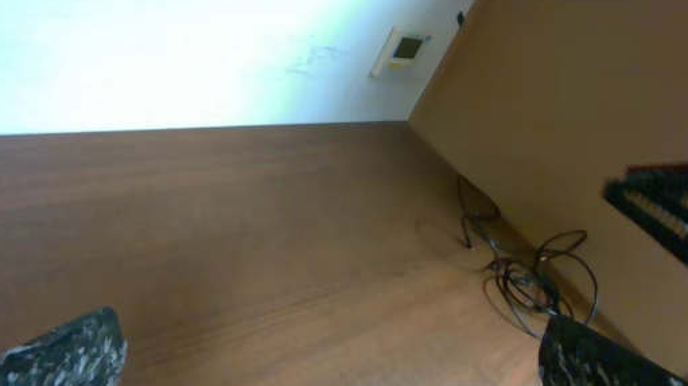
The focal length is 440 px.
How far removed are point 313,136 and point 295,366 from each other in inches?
21.37

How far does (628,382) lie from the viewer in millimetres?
71

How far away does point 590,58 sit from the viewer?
2.898 feet

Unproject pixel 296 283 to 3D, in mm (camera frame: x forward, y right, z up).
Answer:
(654, -70, -134)

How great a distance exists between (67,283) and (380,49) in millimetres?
742

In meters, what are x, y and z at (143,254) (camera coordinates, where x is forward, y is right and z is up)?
(0.579, -0.267, -0.082)

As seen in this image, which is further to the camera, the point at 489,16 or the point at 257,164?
the point at 489,16

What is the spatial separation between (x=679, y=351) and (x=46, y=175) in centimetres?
113.8

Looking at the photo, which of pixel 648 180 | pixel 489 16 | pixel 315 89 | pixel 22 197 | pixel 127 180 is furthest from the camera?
pixel 489 16

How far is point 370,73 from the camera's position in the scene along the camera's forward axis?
1006 mm

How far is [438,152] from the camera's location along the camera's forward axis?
118.4 cm

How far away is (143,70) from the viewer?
0.678 meters

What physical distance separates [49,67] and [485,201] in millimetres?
931

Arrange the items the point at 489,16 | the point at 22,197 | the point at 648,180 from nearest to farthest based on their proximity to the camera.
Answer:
the point at 648,180 → the point at 22,197 → the point at 489,16

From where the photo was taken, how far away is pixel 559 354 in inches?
3.58

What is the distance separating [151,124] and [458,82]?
747 millimetres

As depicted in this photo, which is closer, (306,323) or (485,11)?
(306,323)

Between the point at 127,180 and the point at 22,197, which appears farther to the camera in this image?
the point at 127,180

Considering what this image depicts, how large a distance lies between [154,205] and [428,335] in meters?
0.463

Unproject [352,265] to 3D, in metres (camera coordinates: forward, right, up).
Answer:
(0.728, 0.013, -0.120)

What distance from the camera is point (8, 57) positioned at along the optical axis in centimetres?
55.6

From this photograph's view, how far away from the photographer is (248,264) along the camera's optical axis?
2.104ft

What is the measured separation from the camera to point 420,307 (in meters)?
0.723
